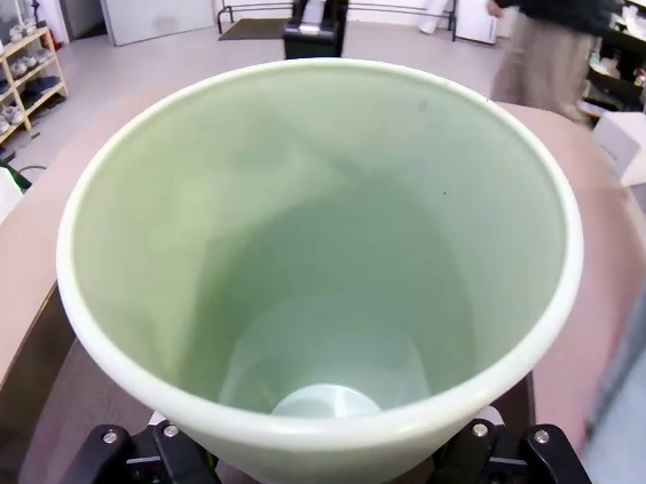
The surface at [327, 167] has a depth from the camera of 0.128 m.
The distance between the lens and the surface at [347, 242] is 0.141 m.
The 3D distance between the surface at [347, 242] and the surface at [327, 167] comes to 0.027 m.
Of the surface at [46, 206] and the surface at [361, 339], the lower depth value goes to the surface at [361, 339].
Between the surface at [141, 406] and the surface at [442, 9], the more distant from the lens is the surface at [442, 9].
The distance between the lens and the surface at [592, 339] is 0.219 m.
